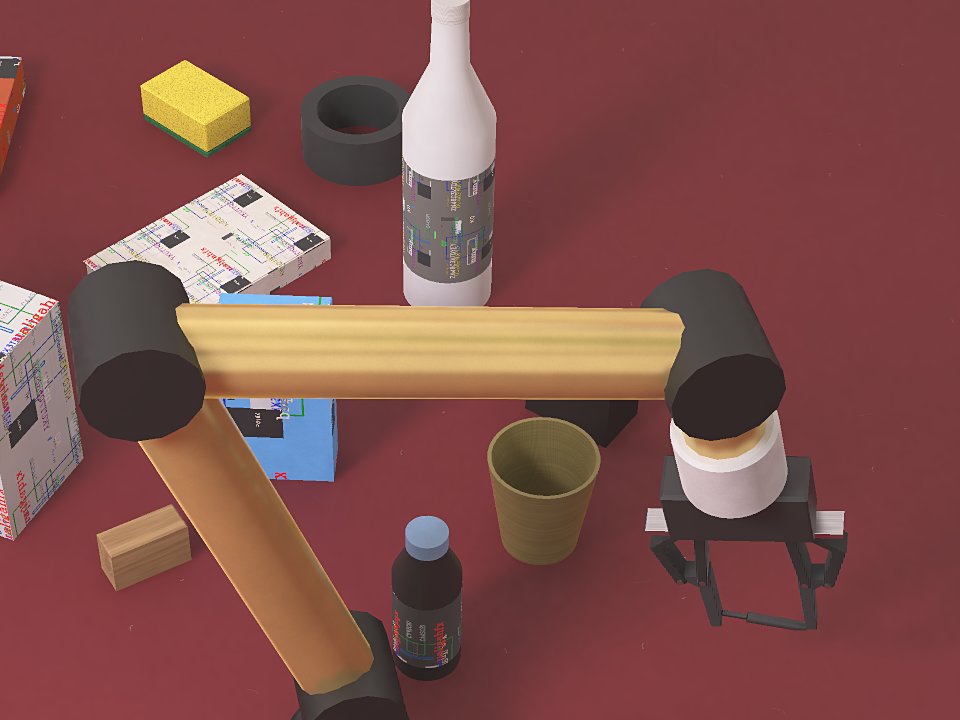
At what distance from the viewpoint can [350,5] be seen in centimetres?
213.7

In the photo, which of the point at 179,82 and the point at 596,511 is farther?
the point at 179,82

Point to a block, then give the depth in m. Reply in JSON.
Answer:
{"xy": [144, 547], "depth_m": 1.557}

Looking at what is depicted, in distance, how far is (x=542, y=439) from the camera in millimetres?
1599

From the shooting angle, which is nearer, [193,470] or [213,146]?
[193,470]

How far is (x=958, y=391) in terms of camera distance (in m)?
1.746

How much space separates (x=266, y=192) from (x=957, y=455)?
64.5 cm

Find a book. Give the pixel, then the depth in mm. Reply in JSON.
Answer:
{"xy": [226, 244], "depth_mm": 1826}

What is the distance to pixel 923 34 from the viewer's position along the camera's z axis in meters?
2.120

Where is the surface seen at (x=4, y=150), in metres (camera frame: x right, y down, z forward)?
(-0.438, -0.193, 1.939)

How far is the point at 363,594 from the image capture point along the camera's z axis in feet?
5.166

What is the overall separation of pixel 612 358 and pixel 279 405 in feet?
1.570

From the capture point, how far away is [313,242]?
6.005 feet

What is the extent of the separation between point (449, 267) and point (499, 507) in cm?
26.8

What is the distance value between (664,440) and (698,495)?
41.0cm

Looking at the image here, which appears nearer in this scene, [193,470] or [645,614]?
[193,470]

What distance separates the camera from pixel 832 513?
134.6cm

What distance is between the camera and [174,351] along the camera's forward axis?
111.5 centimetres

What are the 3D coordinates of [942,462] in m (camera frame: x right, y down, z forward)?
(0.370, 0.082, 1.686)
